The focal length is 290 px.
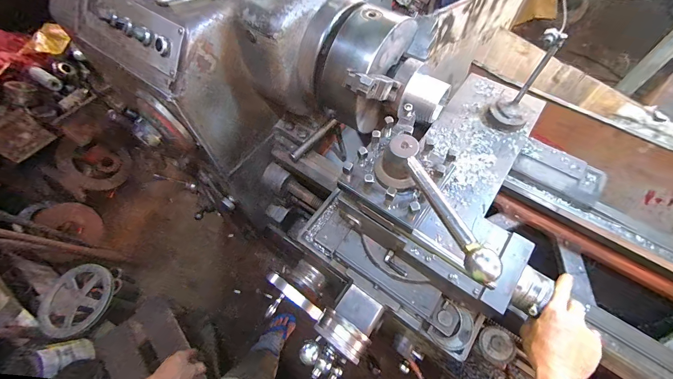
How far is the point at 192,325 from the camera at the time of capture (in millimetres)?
1304

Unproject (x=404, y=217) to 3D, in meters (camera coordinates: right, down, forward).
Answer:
(0.094, 0.039, 0.396)

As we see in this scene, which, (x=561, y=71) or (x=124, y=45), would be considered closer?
(x=124, y=45)

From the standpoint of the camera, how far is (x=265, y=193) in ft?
2.893

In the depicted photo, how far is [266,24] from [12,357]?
1.384 meters

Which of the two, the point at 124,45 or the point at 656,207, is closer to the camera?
the point at 124,45

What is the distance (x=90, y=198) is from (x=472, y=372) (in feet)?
6.504

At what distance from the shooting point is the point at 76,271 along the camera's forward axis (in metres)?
1.003

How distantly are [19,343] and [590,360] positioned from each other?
1584 mm

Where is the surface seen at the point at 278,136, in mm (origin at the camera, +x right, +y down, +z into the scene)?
(-159, -145, 796)

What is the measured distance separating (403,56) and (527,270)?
17.04 inches

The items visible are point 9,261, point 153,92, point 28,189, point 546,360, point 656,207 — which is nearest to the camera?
point 546,360

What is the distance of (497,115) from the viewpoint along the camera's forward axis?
64.1 cm

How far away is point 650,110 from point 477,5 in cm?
61.5

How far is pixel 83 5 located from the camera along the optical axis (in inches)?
23.44

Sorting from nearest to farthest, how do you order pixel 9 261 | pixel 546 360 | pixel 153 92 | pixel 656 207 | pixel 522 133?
pixel 546 360 < pixel 153 92 < pixel 522 133 < pixel 656 207 < pixel 9 261

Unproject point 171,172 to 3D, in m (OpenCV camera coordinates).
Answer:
(-0.963, -0.100, 1.692)

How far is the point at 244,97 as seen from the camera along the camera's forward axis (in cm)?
65.2

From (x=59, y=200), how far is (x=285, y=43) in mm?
1709

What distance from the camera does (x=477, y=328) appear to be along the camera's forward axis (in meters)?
0.504

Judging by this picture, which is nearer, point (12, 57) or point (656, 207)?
point (656, 207)

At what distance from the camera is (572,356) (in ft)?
1.213

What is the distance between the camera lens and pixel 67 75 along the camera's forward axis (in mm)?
1312
